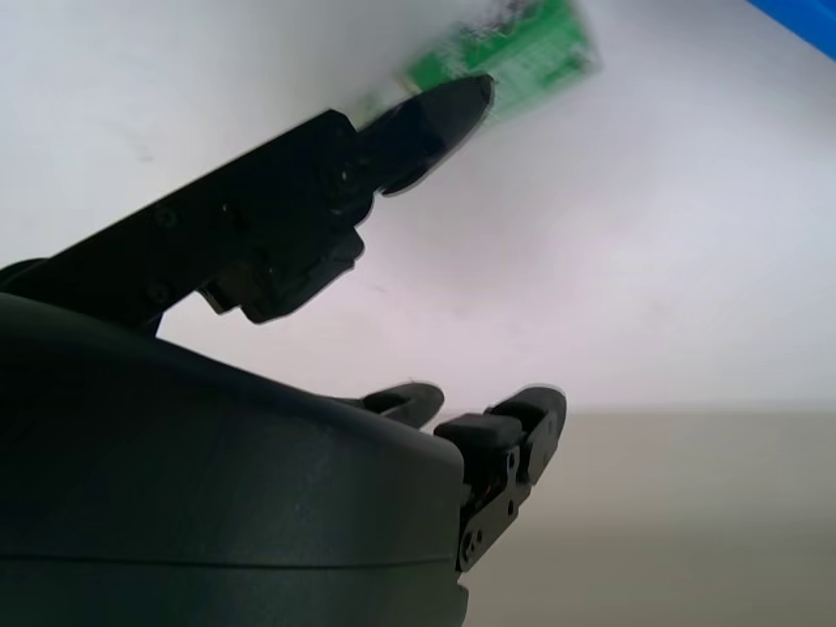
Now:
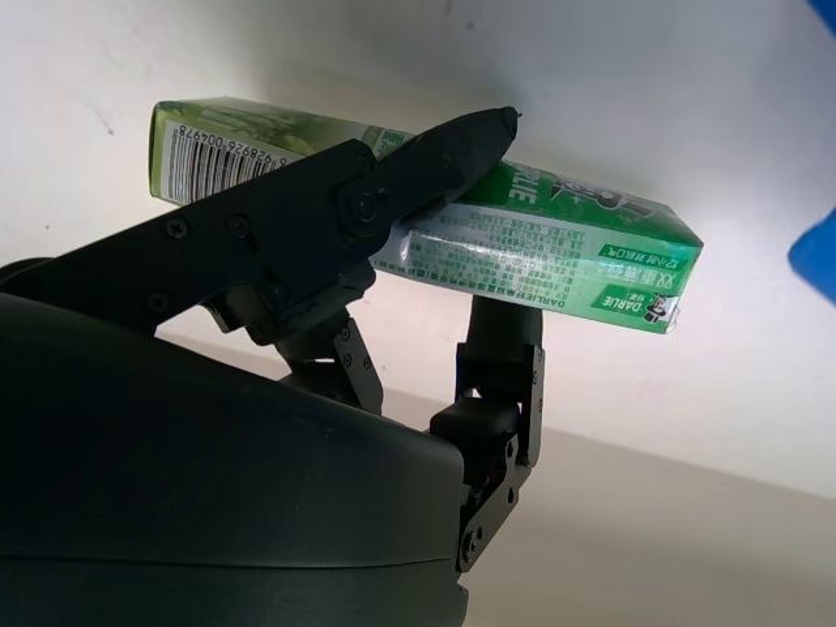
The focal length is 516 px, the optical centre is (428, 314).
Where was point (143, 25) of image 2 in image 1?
[162, 31]
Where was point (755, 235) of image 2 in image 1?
[659, 89]
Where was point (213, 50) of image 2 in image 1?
[217, 36]
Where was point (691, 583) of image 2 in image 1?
[762, 535]
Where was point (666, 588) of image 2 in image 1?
[740, 548]
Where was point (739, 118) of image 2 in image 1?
out of view
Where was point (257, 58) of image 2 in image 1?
[250, 33]
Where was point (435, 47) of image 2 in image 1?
out of view
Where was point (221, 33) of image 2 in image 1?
[221, 20]
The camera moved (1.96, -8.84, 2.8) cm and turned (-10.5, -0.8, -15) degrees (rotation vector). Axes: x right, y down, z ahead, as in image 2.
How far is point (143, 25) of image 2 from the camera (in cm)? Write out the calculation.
Match in image 1: (162, 31)
Lens distortion: small
Corrected for the turn = (162, 31) rotated by (10.5, 0.8, 15) degrees = (240, -175)
Disparity in y = -175 - 25 = -200 px
Pixels from centre = -175 - 314 = -489 px
Depth = (focal length × move down - pixels from centre × move ahead) / disparity = (516 × (-8.84) - (-489) × 2.8) / (-200) = (-4561.44 - (-1369.2)) / (-200) = -3192.24 / (-200) = 16.0 cm
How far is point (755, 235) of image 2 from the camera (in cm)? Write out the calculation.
Match in image 1: (659, 89)
Lens distortion: small
Corrected for the turn = (659, 89) rotated by (10.5, 0.8, 15) degrees = (758, 43)
Disparity in y = 43 - 235 = -192 px
Pixels from centre = 43 - 314 = -271 px
Depth = (focal length × move down - pixels from centre × move ahead) / disparity = (516 × (-8.84) - (-271) × 2.8) / (-192) = (-4561.44 - (-758.8)) / (-192) = -3802.64 / (-192) = 19.8 cm
